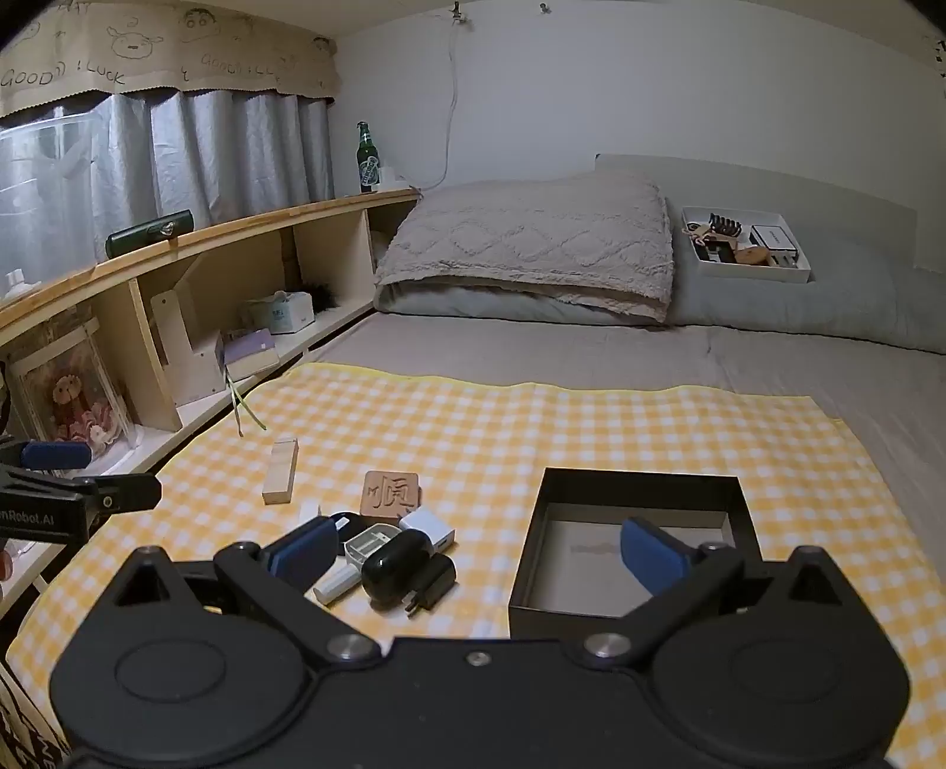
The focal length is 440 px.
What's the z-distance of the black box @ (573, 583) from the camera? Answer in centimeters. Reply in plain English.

The z-distance from the camera to the black box @ (573, 583) is 38.1 cm.

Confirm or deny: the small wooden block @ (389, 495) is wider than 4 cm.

Yes.

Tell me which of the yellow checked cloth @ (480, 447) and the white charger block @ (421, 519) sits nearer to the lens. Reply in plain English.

For the yellow checked cloth @ (480, 447) versus the white charger block @ (421, 519), closer to the camera is the white charger block.

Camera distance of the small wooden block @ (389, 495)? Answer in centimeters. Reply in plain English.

The small wooden block @ (389, 495) appears at a camera distance of 48.6 cm.

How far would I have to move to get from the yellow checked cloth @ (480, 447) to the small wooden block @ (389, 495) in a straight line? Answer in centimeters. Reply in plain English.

A straight line from the yellow checked cloth @ (480, 447) to the small wooden block @ (389, 495) would be 16.1 cm long.

